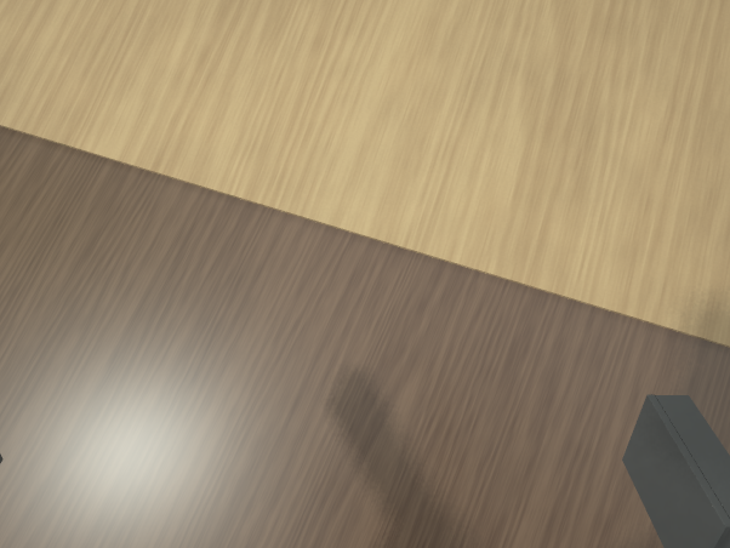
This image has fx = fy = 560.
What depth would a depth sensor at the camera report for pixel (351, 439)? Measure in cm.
19.3 centimetres
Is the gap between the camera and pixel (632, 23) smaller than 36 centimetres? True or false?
True
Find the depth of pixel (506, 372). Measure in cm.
19.6 centimetres
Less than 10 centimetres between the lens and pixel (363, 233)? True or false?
False
